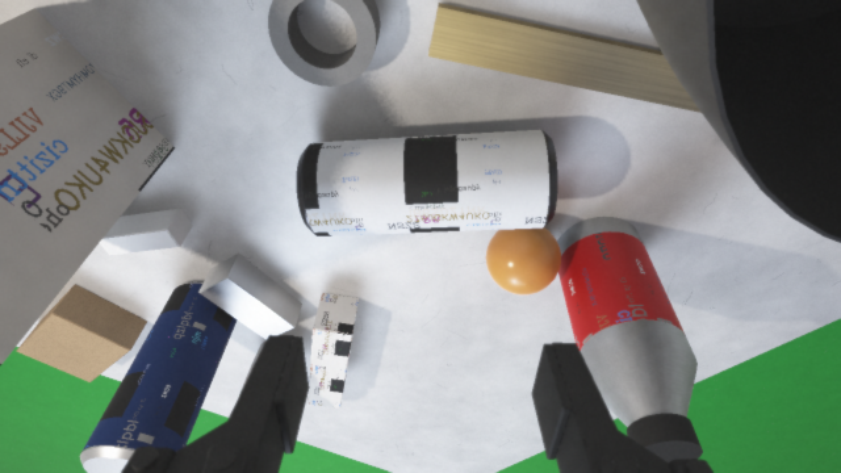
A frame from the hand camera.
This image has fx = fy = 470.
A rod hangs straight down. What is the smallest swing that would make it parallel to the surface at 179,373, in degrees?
0

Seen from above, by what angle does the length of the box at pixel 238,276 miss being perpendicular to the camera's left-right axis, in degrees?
37

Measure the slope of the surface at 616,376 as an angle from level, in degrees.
61

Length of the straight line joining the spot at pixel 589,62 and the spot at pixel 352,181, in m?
0.13

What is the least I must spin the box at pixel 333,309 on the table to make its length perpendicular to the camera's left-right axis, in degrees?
8

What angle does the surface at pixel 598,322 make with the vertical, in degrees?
0

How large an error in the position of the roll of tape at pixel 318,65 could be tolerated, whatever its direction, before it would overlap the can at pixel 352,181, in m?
0.03

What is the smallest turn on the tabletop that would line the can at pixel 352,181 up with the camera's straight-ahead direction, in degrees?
83

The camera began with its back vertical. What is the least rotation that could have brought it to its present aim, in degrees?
48

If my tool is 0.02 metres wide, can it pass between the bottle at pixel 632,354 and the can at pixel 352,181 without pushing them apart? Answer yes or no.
yes

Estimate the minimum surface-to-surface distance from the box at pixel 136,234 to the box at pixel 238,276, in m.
0.03

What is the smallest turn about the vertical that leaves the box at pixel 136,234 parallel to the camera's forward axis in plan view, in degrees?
77

